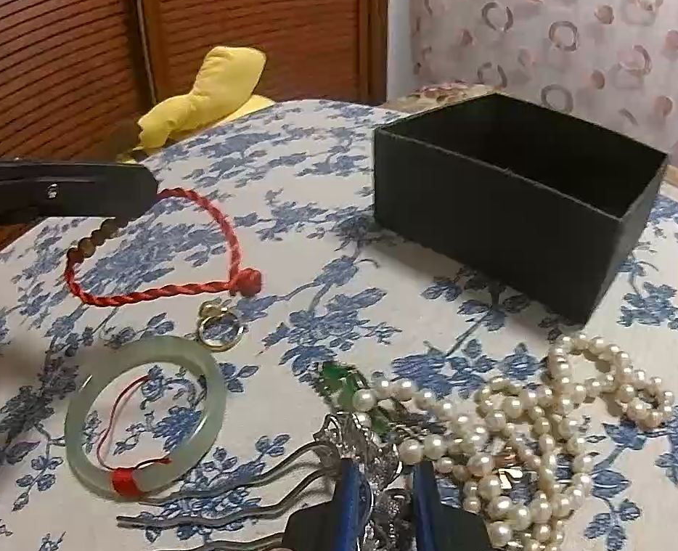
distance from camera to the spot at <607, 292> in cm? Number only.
19.7
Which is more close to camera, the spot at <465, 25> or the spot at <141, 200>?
spot at <141, 200>
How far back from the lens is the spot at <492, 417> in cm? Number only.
13.8
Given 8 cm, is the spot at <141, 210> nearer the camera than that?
No
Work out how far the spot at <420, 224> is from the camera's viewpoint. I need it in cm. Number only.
22.7
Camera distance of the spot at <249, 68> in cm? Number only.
67.1
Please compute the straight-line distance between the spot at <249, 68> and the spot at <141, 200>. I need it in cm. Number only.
61.4
